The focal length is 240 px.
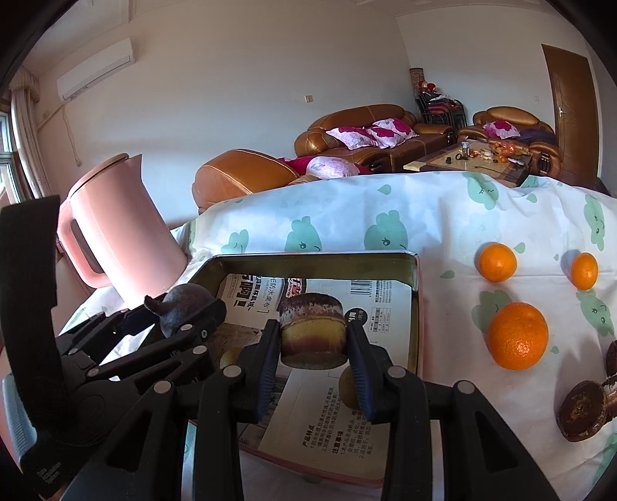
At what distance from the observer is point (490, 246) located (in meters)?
0.16

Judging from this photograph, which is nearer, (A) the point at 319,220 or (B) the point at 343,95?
(A) the point at 319,220

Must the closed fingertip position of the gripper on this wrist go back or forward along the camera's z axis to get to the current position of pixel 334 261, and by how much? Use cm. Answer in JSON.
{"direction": "forward", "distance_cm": 6.3}

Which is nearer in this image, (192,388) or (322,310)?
(192,388)

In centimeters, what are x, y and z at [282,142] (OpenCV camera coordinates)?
(-31.6, -133.4, 231.8)

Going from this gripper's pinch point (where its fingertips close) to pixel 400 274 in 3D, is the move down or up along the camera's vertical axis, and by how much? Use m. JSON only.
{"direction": "up", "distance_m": 0.029}

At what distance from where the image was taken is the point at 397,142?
7.180 ft

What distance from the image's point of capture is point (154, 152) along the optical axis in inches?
63.49

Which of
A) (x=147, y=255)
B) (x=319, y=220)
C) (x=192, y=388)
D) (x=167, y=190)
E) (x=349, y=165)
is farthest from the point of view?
(x=167, y=190)

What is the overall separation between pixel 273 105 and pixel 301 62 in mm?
732

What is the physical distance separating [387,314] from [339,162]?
1243 millimetres

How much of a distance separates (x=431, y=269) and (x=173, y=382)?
211 mm

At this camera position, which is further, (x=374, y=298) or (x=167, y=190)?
(x=167, y=190)

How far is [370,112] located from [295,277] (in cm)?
309.8

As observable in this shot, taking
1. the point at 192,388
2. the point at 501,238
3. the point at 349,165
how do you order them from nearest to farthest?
1. the point at 192,388
2. the point at 501,238
3. the point at 349,165

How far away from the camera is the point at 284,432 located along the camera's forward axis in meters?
0.12

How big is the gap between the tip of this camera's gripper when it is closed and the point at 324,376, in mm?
46

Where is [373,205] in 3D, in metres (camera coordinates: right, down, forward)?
(0.064, -0.062, 0.234)

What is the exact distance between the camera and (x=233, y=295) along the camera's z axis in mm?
236

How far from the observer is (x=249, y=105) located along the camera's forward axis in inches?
76.53

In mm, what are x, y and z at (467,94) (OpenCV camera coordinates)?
(2545, -2789, 2454)

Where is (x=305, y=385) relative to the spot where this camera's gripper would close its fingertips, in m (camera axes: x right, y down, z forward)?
(-0.005, 0.046, 0.018)

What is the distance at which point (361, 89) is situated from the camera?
8.393ft

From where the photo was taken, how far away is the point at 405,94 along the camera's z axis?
9.826 ft

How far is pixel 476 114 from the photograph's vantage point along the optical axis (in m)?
2.37

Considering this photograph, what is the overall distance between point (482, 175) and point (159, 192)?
2.32 meters

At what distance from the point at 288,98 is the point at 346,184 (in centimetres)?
258.3
